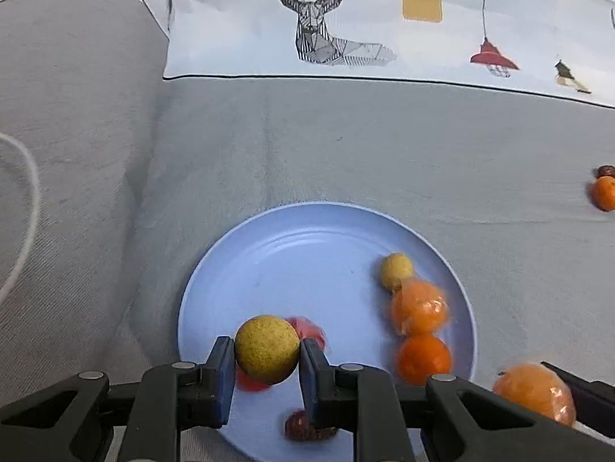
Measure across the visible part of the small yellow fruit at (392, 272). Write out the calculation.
Real span ~ 2.6 cm
Opposite edges: (380, 282), (409, 259)
Span in the image = sqrt((409 - 380)**2 + (282 - 259)**2) = 37 px
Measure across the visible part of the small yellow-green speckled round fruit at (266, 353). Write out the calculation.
Real span ~ 2.3 cm
Opposite edges: (265, 382), (268, 315)
Span in the image = sqrt((268 - 265)**2 + (382 - 315)**2) = 67 px
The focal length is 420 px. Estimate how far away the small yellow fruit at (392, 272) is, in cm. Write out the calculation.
Depth = focal length * real span / span in the image = 420 * 2.6 / 37 = 29.5 cm
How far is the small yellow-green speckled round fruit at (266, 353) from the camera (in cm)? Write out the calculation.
Depth = focal length * real span / span in the image = 420 * 2.3 / 67 = 14.4 cm
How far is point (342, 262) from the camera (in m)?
0.313
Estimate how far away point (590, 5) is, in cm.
45.5
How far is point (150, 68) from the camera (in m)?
0.334
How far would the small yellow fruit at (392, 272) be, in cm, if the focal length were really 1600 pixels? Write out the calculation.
Depth = focal length * real span / span in the image = 1600 * 2.6 / 37 = 112.4 cm
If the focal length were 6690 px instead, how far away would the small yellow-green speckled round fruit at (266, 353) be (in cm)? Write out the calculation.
Depth = focal length * real span / span in the image = 6690 * 2.3 / 67 = 229.7 cm
